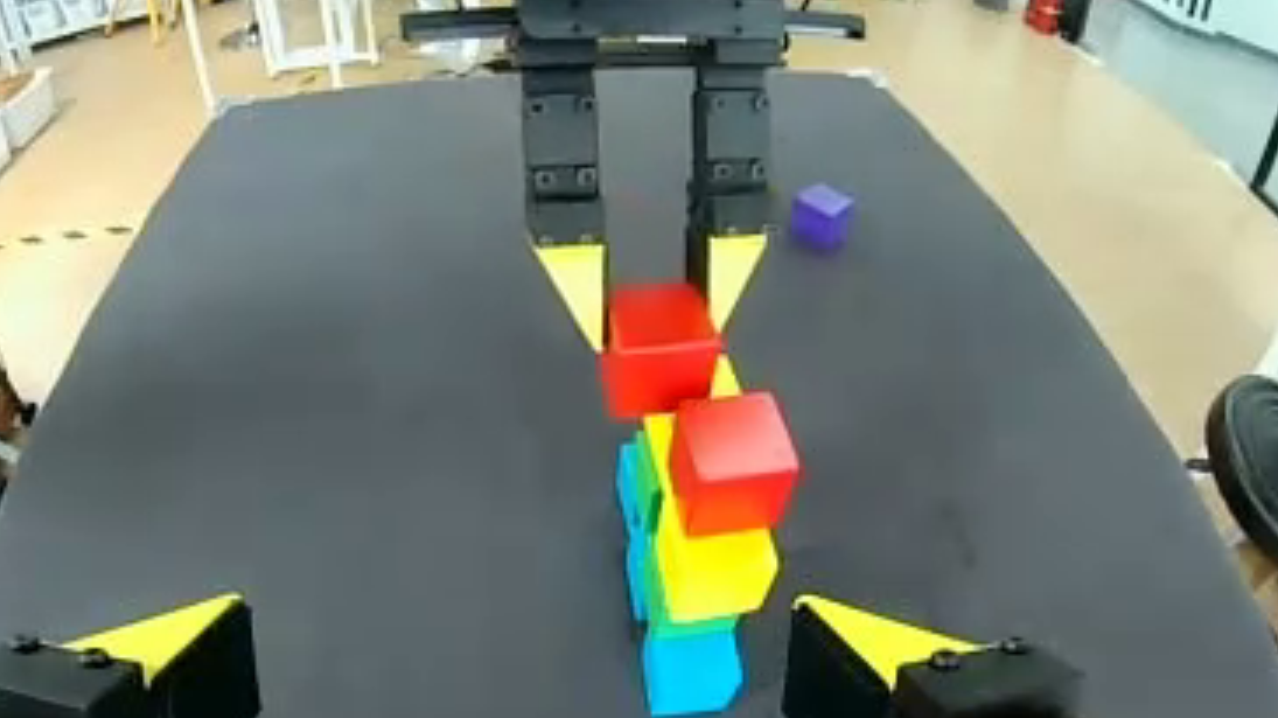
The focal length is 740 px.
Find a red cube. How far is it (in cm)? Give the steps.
Position in the image: (730, 460)
Endpoints: (724, 400), (742, 532)
Size in pixels = sqrt((742 - 724)^2 + (532 - 400)^2) = 133 px
True size ≈ 3.9 cm
Distance = focal length * true size / size in pixels = 740 * 3.9 / 133 = 21.7 cm
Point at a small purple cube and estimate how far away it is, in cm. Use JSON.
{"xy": [824, 208], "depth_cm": 45.9}
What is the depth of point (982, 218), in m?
0.501
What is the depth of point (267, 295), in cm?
44.7
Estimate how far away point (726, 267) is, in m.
0.224
